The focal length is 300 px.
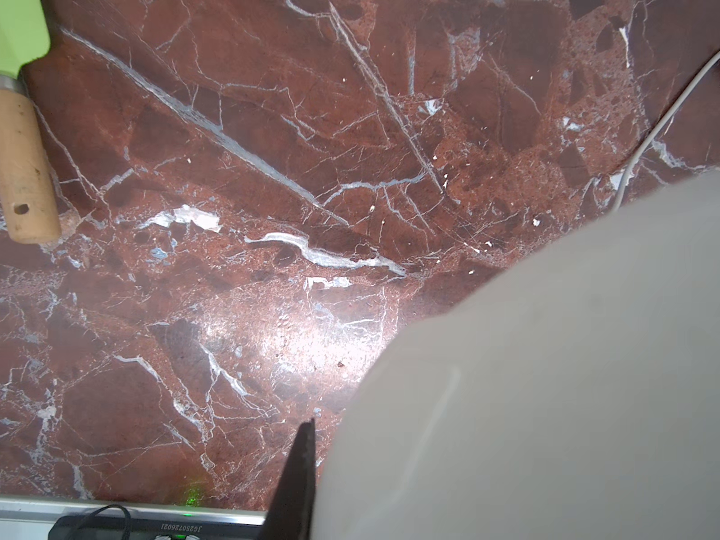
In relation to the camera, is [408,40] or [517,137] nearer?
[408,40]

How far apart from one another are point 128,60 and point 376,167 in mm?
173

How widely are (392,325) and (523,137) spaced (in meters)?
0.17

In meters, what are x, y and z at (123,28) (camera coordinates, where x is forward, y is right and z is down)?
(0.172, -0.146, -0.140)

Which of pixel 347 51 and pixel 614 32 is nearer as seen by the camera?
pixel 347 51

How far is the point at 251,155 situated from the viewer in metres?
0.20

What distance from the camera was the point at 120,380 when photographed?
0.22m

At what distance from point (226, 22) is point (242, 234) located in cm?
12.7

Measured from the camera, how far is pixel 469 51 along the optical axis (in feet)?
0.73

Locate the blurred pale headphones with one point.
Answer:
(577, 374)

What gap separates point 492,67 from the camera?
22.9cm

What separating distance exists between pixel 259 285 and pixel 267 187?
0.227 feet

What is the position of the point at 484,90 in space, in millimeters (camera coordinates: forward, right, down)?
(231, 90, -123)

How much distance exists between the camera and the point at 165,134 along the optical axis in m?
0.19

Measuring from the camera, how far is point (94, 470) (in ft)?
0.75

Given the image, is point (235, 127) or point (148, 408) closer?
point (235, 127)

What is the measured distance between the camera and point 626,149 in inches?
10.53

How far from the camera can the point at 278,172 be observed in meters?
0.21

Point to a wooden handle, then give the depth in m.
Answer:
(17,154), 0.152 m
